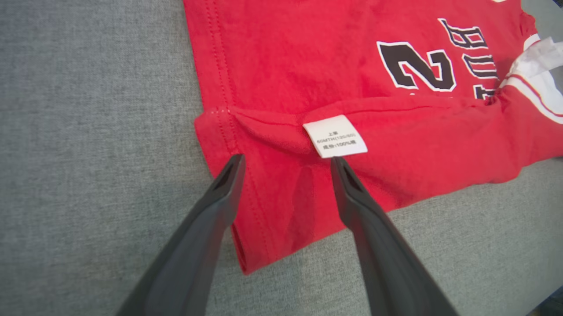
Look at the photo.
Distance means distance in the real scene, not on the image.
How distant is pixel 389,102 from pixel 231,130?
0.107m
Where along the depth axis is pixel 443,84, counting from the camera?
0.175m
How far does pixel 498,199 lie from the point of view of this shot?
0.188m
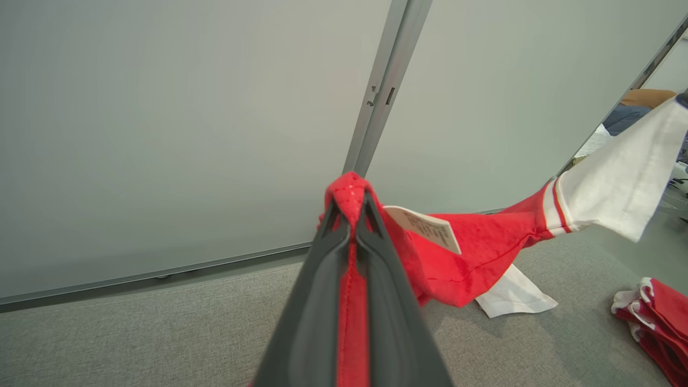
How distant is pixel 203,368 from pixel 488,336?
0.260m
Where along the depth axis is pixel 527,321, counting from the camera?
0.281m
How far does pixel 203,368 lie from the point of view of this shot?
0.197m
